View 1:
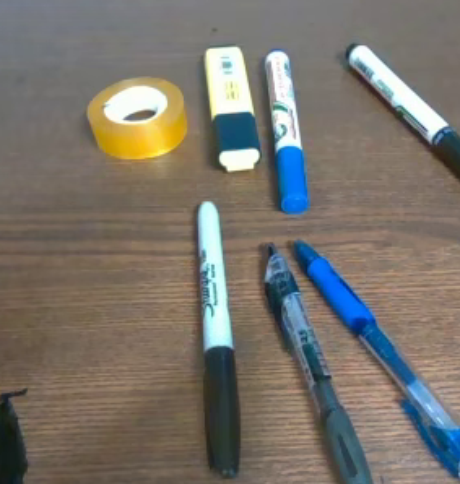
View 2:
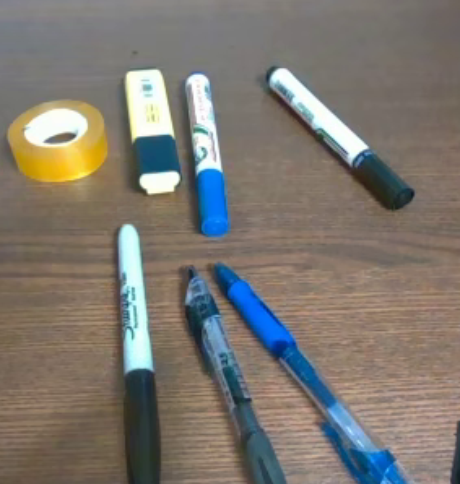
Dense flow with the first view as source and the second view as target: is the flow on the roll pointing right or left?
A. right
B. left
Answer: B
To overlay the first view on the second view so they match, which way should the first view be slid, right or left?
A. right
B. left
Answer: B
